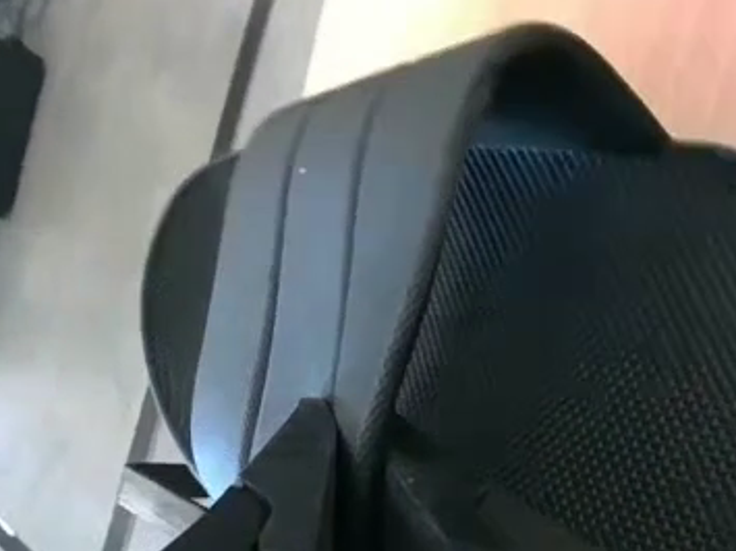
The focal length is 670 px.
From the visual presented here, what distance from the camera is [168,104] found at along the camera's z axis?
190.9 cm

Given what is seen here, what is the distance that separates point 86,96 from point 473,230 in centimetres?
232.1

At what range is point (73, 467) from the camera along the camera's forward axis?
1.85m

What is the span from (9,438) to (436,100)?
7.814 ft

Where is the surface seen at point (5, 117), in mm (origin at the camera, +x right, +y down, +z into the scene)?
(-1263, -557, 2219)

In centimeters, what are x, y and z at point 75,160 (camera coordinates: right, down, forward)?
(-96.8, -38.3, 213.5)

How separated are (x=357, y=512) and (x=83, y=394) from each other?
201.4cm

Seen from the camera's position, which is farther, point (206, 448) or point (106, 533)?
point (106, 533)

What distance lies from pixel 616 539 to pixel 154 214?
6.097 feet

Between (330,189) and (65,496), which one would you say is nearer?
(330,189)

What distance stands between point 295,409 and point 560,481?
5.6 cm

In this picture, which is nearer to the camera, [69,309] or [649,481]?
[649,481]

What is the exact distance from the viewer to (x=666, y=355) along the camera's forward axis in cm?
12.9

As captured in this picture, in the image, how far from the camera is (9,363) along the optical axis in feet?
7.07

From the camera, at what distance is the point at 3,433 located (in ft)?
6.90

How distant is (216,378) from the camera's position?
0.12 meters

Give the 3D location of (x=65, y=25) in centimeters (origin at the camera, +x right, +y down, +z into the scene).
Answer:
(-108.4, -89.7, 232.2)

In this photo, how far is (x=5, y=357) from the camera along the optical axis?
2179 millimetres

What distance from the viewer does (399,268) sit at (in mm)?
94

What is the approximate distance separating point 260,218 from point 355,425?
0.05 metres

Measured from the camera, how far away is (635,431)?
5.01 inches
